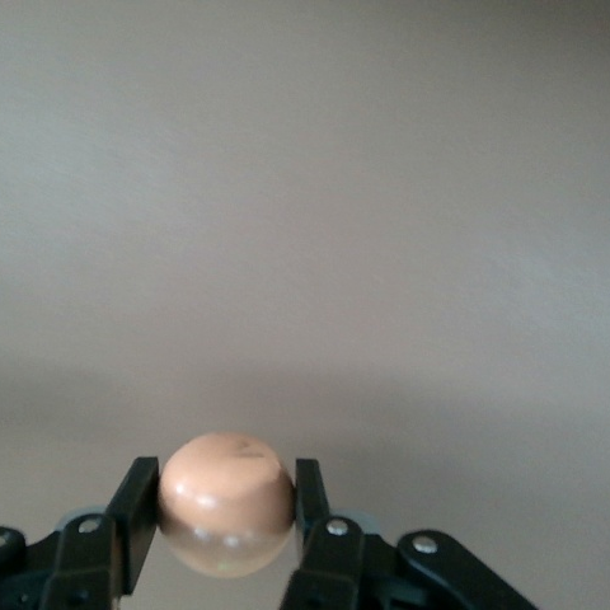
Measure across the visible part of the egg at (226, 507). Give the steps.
Actual size ~ 4.0 cm
Endpoints: (226, 432), (226, 577)
Apparent size = 577 - 432 = 145 px
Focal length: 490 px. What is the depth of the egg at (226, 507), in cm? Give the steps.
Distance = focal length * actual size / apparent size = 490 * 4.0 / 145 = 13.5 cm
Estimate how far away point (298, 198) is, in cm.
30.2
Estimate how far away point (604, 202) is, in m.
0.30
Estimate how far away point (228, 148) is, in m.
0.30
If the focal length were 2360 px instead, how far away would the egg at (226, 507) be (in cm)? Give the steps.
Distance = focal length * actual size / apparent size = 2360 * 4.0 / 145 = 65.1 cm
